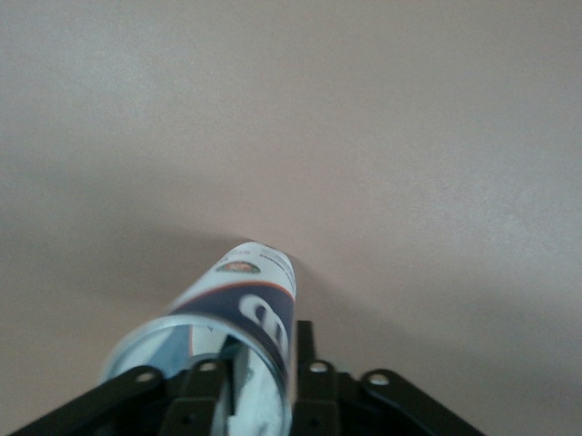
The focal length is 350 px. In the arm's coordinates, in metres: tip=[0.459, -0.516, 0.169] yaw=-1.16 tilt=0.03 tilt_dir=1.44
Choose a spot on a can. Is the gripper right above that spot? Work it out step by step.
Can: at (246, 292)
Going straight down, the gripper lands at: (271, 355)
Offset right in the image ≈ -0.014 m
Offset up in the image ≈ 0.026 m
Image right, in the arm's axes = (cos(yaw), sin(yaw)) = (cos(-1.16), sin(-1.16)) = (0.399, -0.917)
Image up, in the arm's axes = (-sin(yaw), cos(yaw)) = (0.917, 0.399)
Move = offset right * image right + offset up * image up = -0.014 * (0.399, -0.917) + 0.026 * (0.917, 0.399) = (0.018, 0.023) m
New position = tip + move = (0.459, -0.516) + (0.018, 0.023) = (0.477, -0.493) m
Distance to move = sqrt(0.018^2 + 0.023^2) = 0.029 m
Lined up (within 0.02 m)? 0.029 >= 0.02, so no
